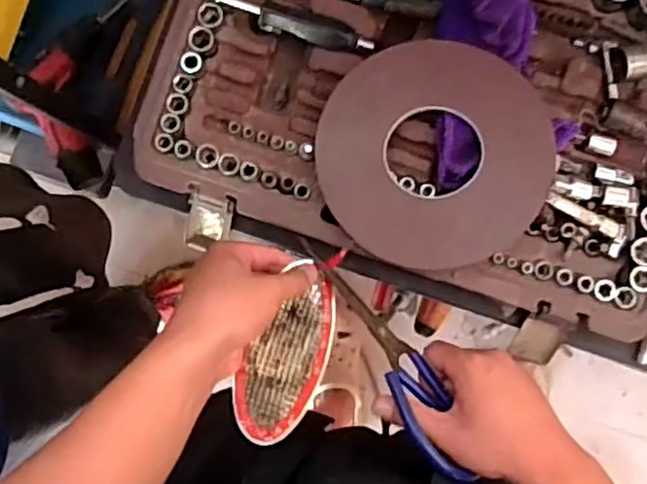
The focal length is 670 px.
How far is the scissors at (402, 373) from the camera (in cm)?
53.6
